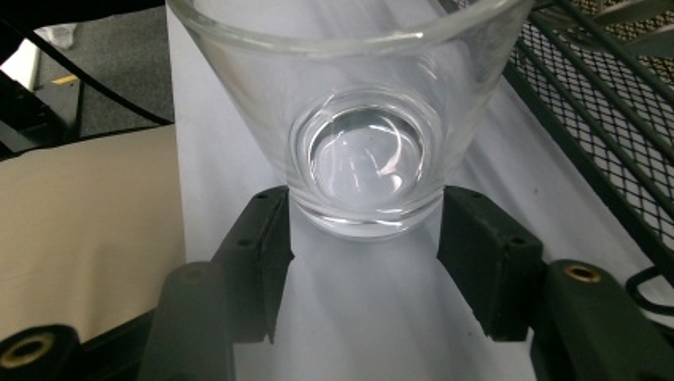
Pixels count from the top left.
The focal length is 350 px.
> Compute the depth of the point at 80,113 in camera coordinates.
117.3 cm
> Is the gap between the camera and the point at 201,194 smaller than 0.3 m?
yes
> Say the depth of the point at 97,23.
143.1 cm
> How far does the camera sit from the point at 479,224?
7.5 cm
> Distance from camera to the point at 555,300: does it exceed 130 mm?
no
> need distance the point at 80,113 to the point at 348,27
133.8 cm
